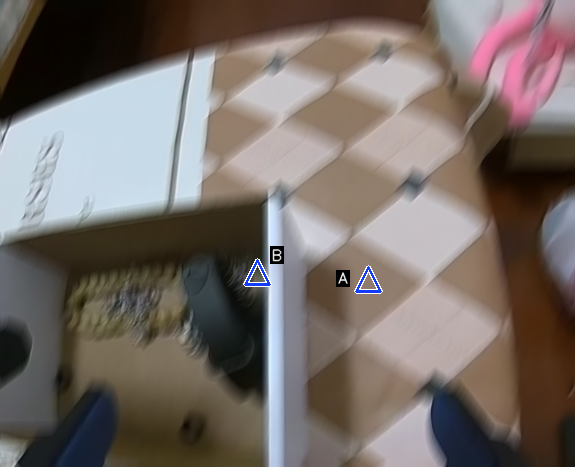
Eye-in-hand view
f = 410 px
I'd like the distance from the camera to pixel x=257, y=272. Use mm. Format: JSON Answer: {"answer_mm": 243}
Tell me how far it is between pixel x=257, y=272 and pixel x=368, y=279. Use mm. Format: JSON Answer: {"answer_mm": 65}
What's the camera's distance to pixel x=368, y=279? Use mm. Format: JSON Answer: {"answer_mm": 230}
